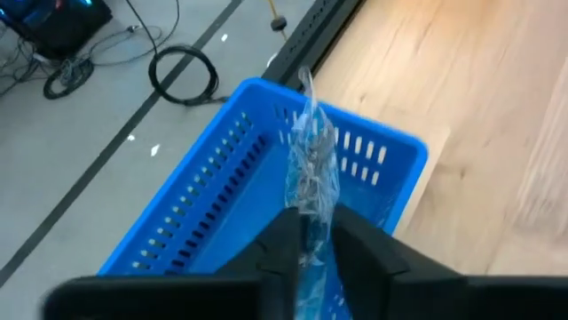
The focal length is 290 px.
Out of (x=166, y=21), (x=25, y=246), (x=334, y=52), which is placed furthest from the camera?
(x=166, y=21)

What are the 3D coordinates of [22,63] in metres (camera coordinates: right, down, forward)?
(-1.734, -0.656, 1.873)

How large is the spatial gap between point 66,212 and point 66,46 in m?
1.148

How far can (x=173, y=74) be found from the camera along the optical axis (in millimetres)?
1470

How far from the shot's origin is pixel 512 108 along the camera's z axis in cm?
19.0

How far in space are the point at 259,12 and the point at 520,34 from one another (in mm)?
1546

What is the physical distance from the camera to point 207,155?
6.45 inches

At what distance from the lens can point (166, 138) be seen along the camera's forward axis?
1.318m

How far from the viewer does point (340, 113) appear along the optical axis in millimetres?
153

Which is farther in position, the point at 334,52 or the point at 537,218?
the point at 334,52

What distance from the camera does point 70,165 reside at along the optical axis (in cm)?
139.1

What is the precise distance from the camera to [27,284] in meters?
1.166

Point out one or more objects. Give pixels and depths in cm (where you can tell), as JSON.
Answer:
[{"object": "crinkled film", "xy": [310, 116]}, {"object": "blue bin", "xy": [222, 187], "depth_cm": 18.2}, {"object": "clear plastic wrapper", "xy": [311, 151]}]

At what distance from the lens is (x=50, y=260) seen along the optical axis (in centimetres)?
118.9

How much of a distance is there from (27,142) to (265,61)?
1359 millimetres

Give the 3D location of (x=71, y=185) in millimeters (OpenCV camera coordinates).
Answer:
(-1010, 103, 1337)

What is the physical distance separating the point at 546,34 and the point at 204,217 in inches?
10.80

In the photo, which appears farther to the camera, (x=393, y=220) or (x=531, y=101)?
(x=531, y=101)
